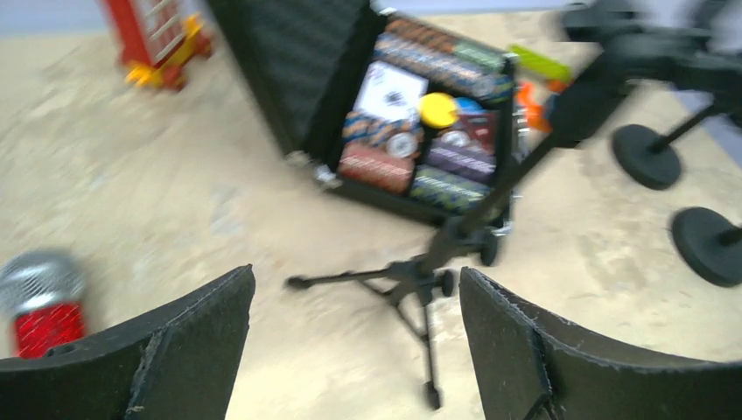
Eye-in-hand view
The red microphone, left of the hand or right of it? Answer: For the red microphone, it's left.
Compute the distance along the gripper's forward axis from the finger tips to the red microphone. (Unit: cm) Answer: Around 6.0 cm forward.
